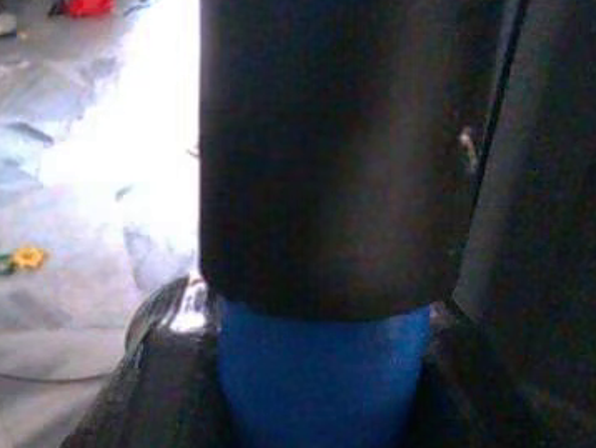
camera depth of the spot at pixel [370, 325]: 6.2 centimetres
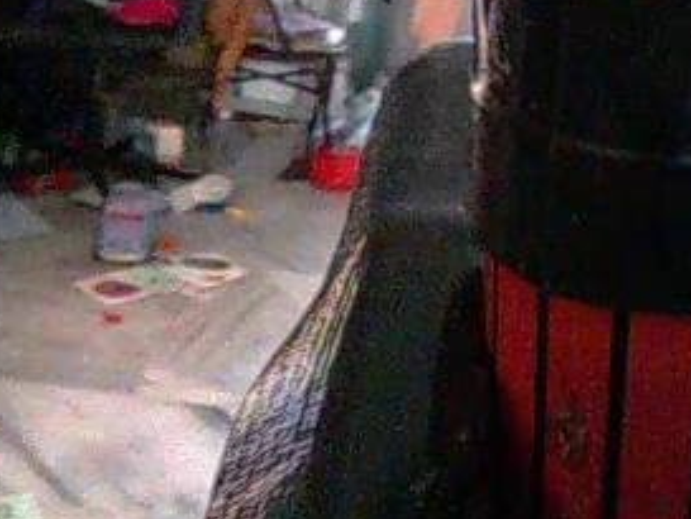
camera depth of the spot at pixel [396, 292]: 6.7 centimetres
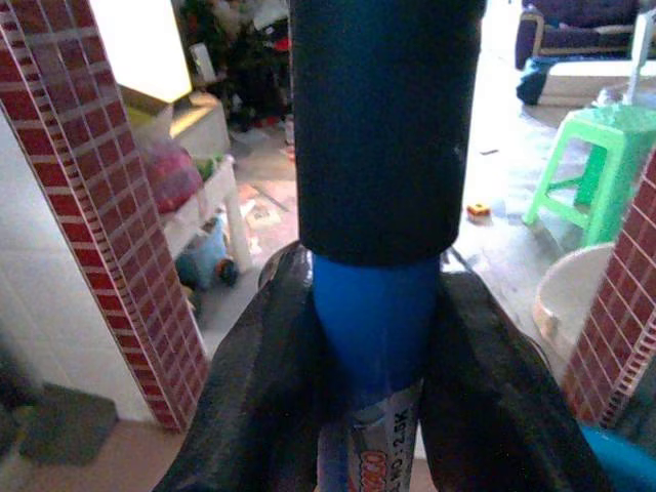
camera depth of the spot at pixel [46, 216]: 67.9 centimetres
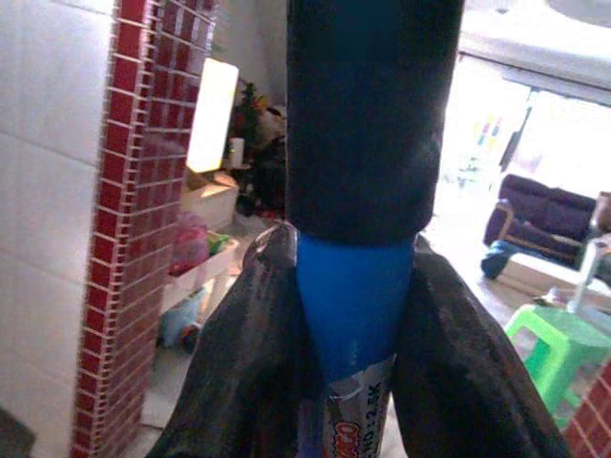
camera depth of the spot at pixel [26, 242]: 76.5 centimetres
